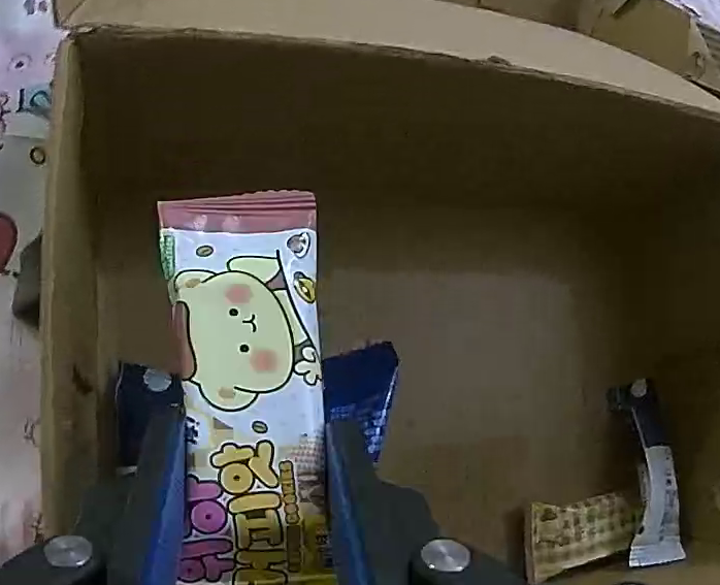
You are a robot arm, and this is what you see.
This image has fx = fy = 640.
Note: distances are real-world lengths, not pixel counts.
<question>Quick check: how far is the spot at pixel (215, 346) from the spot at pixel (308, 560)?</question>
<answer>4.6 centimetres</answer>
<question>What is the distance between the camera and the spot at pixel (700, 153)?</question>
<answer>24.6 centimetres</answer>
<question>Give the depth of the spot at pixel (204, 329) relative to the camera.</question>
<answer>12.4 centimetres</answer>
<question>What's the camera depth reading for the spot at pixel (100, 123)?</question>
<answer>17.2 centimetres</answer>
